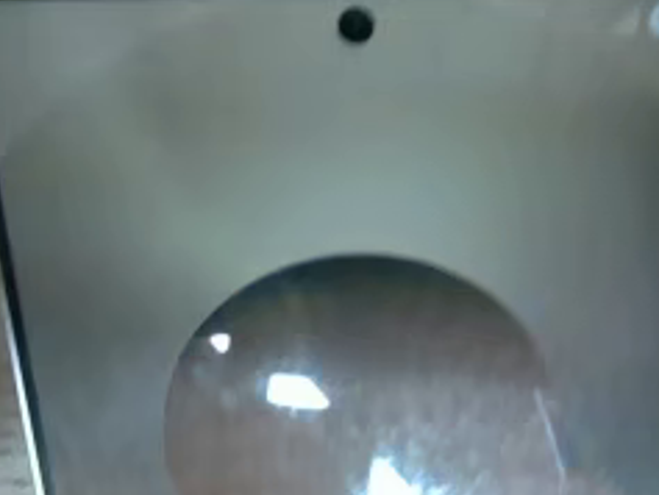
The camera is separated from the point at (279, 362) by 4.3 in.
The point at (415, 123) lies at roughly 4.0 in from the camera.
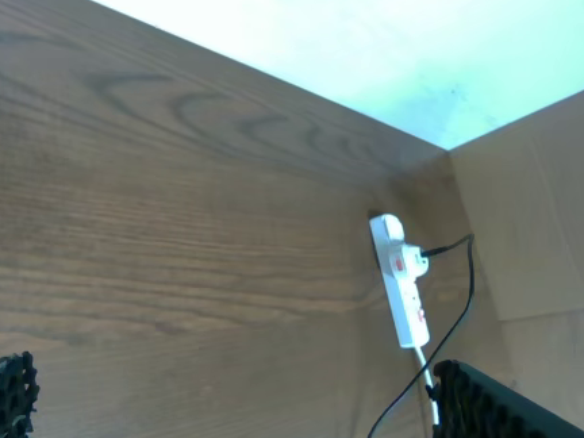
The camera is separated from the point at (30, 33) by 15.0 in.
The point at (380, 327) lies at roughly 26.1 in from the camera.
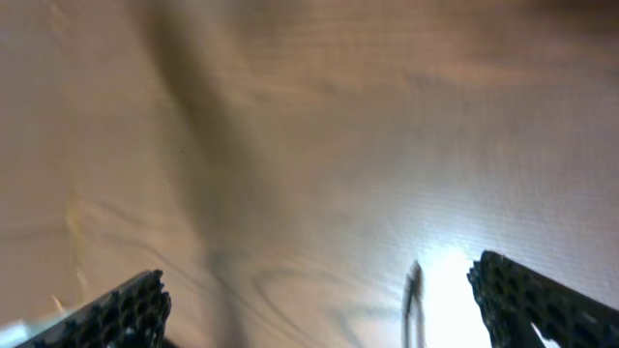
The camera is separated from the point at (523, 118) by 8.0 in.
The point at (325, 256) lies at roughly 12.2 in from the camera.
